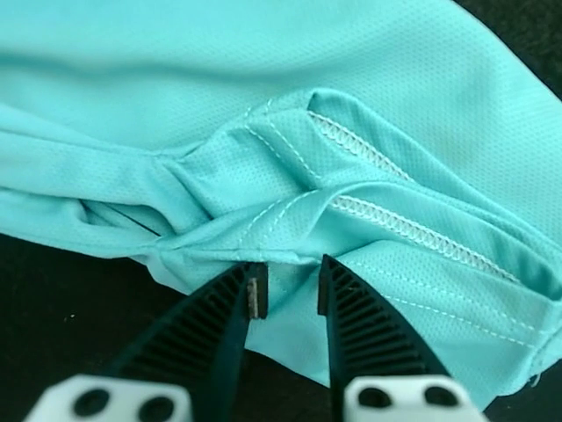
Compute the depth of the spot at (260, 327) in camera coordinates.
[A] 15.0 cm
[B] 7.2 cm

[A]

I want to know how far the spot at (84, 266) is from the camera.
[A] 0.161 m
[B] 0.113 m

[A]

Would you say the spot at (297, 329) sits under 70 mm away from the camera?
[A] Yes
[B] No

[B]

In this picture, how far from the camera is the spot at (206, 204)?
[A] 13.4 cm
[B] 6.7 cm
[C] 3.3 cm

[A]

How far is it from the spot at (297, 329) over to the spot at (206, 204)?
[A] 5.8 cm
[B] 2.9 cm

[A]

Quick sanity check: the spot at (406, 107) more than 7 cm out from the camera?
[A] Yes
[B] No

[A]

